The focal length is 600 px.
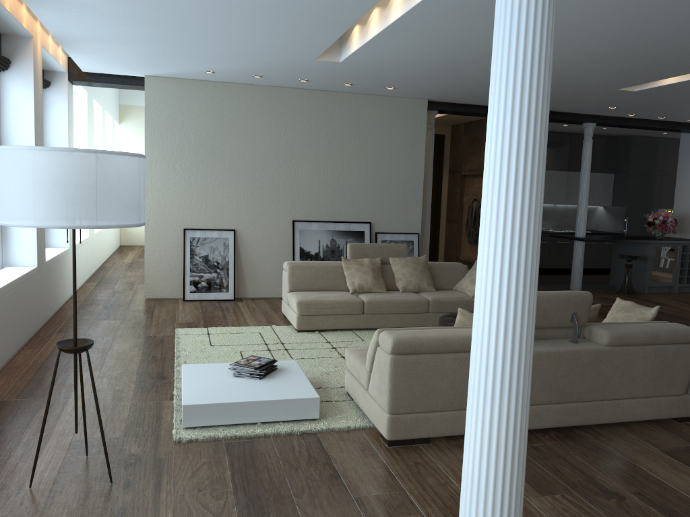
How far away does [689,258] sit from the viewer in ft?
35.5

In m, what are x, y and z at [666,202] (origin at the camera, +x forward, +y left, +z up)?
(13.06, -7.02, 1.23)

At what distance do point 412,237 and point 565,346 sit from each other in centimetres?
516

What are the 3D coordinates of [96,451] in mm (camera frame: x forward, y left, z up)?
(3518, 1466, -1137)

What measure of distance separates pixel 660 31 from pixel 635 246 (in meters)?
6.51

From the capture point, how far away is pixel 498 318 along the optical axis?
5.38 feet

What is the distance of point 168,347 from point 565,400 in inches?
145

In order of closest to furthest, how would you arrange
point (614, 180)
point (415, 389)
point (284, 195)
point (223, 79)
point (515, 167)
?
point (515, 167) < point (415, 389) < point (223, 79) < point (284, 195) < point (614, 180)

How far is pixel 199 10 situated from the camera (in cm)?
486

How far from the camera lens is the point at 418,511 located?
2984mm

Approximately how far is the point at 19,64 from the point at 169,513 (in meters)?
5.05

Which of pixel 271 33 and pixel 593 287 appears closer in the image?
pixel 271 33

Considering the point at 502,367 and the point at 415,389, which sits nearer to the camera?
the point at 502,367

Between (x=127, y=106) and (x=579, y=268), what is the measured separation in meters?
11.1

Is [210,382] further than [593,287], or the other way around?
[593,287]

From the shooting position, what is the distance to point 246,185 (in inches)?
330

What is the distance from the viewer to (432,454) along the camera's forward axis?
366cm

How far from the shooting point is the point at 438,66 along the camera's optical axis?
6.67 m

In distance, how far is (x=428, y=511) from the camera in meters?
2.99

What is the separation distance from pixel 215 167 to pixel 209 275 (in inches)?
58.7

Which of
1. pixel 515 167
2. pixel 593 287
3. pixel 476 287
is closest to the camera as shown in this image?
pixel 515 167

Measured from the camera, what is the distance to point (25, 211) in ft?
8.94

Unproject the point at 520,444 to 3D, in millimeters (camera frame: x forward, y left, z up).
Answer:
(1689, -496, -526)
